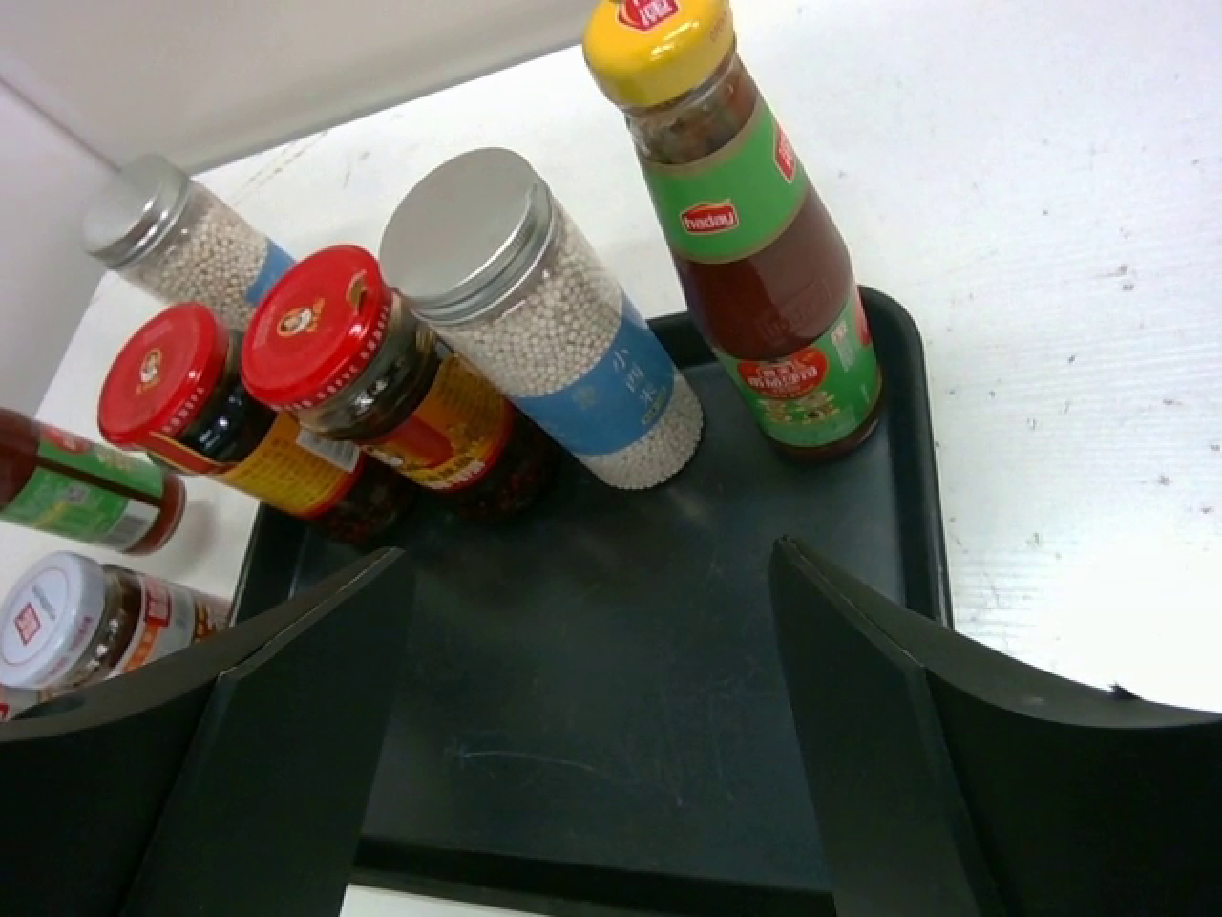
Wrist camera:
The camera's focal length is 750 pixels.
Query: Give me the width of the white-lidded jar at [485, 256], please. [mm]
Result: 55 millimetres
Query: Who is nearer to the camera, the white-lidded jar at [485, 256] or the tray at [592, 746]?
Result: the white-lidded jar
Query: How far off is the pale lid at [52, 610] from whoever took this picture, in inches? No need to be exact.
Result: 13 inches
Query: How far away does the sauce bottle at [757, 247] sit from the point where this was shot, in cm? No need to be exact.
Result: 20 centimetres
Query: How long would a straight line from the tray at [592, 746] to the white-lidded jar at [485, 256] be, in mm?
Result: 193 millimetres
